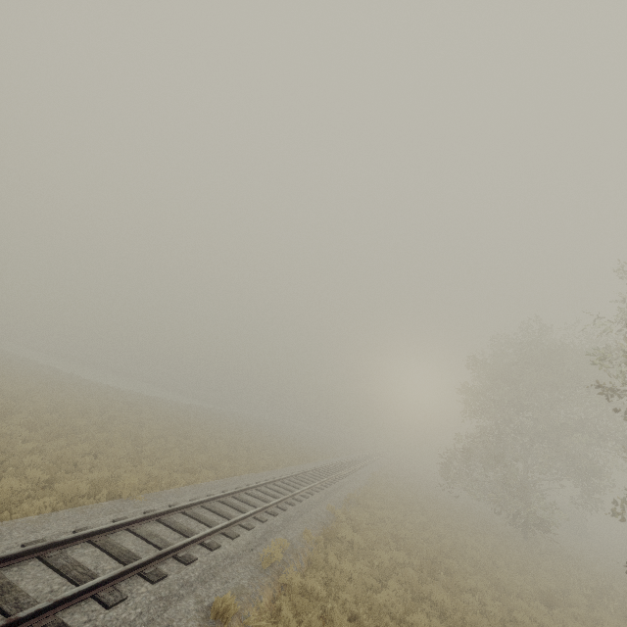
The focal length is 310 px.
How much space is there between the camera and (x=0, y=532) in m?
6.71

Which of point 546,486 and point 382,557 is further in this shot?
point 546,486

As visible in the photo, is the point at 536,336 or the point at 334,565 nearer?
the point at 334,565

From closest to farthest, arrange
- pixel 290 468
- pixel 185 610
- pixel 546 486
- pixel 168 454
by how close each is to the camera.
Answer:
1. pixel 185 610
2. pixel 168 454
3. pixel 290 468
4. pixel 546 486

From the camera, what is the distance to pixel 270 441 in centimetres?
3419

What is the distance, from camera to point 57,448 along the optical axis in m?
13.3

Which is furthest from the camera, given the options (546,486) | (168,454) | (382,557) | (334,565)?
(546,486)

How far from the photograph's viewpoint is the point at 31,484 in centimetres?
989

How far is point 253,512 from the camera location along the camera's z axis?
36.9 feet

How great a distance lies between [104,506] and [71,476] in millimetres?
2938

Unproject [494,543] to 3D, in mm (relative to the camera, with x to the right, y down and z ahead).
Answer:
(11937, 15172, 20703)

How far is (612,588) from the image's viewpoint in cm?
1714

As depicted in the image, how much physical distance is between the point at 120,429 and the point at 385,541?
15.5 meters

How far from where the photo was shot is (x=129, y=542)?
7543mm

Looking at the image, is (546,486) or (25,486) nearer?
(25,486)

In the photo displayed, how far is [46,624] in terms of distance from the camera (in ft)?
15.5

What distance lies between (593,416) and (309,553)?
25.5m

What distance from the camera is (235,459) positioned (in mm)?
20188
